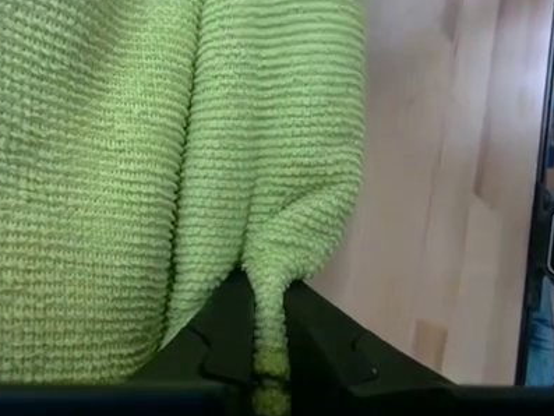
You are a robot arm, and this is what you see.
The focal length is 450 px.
**Question:** how far away is the point at x=304, y=303 from the camera in this shot
I need it in centimeters.
**Answer:** It's 8.7 centimeters away.

**Question:** Can you tell me which is farther away, the point at x=189, y=110 or the point at x=302, y=383?
**Answer:** The point at x=189, y=110 is farther.

**Question:** What is the range offset of the point at x=147, y=67 behind the point at x=4, y=13? I need it in centimeters.
**Answer:** The point at x=147, y=67 sits 2.1 centimeters further back.

**Question:** I want to know how far the point at x=216, y=264 is from the camera. I need it in centimeters.
**Answer:** Its depth is about 9.7 centimeters.

**Question:** How far is the point at x=302, y=383 from the point at x=4, y=13? I need it in centimeters.
**Answer:** Straight line: 8.3 centimeters.

**Question:** Guess how far the point at x=194, y=90 is from the lens. I need it in centimeters.
**Answer:** 10.0 centimeters or so.

